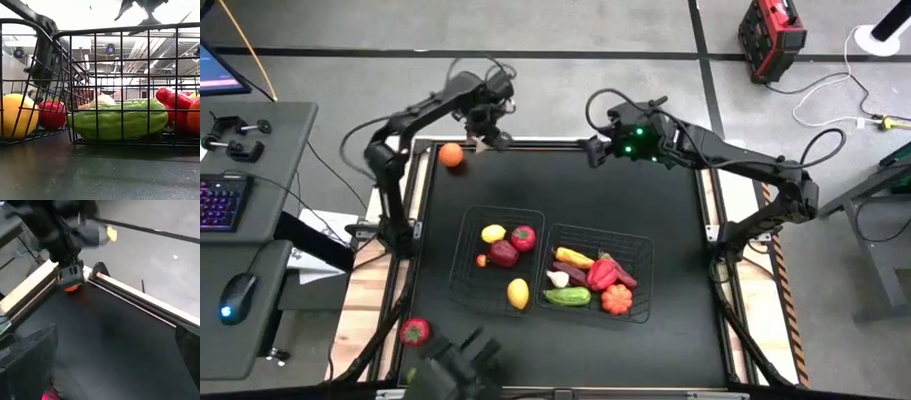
Question: How far is the wooden rail at (145, 302) in front of your fingers, counting only the gripper's forward direction?
Answer: 369 mm

Question: Quick one: is the wooden rail at (145, 302) leftward of the tool tip?
Answer: no

